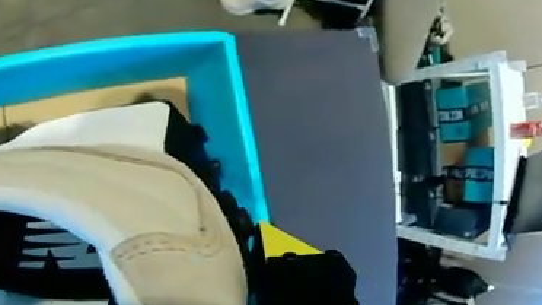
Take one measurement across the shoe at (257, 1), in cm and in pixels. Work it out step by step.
Physical size ≈ 29.0 cm
Edge pixels: (220, 1), (290, 1)
Apparent size = 290 - 220 = 70 px
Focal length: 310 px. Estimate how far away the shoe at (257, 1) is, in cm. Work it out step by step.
Distance = focal length * physical size / apparent size = 310 * 29.0 / 70 = 128.4 cm
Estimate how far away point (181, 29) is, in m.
1.172
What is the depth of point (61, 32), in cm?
98.5
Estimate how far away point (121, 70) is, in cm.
25.0
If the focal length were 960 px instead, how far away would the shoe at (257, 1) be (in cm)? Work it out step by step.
Distance = focal length * physical size / apparent size = 960 * 29.0 / 70 = 397.7 cm
